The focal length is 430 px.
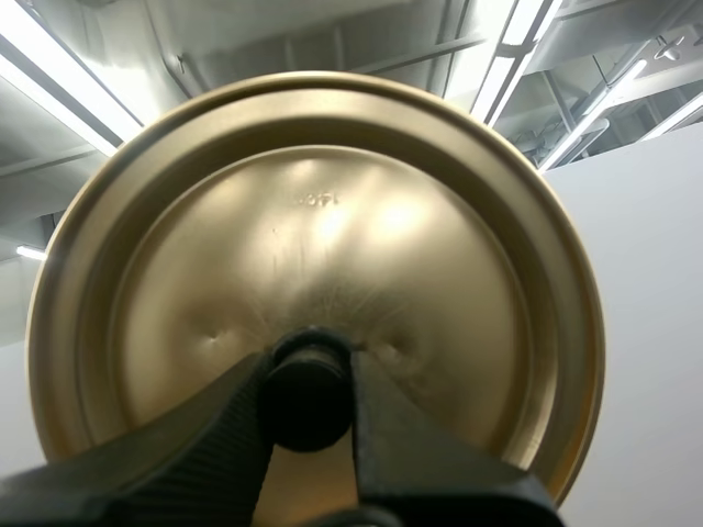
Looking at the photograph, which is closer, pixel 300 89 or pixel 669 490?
pixel 300 89

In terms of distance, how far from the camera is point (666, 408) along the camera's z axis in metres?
0.410

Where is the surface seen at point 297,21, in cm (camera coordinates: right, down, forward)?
(-27.0, -104.8, 184.0)

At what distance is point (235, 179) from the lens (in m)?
0.157

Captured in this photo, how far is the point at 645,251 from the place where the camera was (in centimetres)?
45.9

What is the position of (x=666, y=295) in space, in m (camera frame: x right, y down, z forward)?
(0.318, 0.035, 0.439)

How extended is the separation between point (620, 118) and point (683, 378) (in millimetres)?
5257

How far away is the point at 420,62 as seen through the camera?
227.8 cm

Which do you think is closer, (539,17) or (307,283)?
(307,283)

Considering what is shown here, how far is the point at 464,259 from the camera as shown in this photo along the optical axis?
155 millimetres

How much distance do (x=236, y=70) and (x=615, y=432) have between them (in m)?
2.063

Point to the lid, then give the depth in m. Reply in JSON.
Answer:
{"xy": [320, 220], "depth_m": 0.155}

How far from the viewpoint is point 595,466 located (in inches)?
15.85

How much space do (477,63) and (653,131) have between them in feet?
10.468

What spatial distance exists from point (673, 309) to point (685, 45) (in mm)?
4090

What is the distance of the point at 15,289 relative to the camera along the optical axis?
9.009ft

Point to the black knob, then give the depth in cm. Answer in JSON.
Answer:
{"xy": [305, 396], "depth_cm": 11.1}

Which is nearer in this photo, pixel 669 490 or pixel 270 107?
pixel 270 107

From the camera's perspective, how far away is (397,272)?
0.504 feet
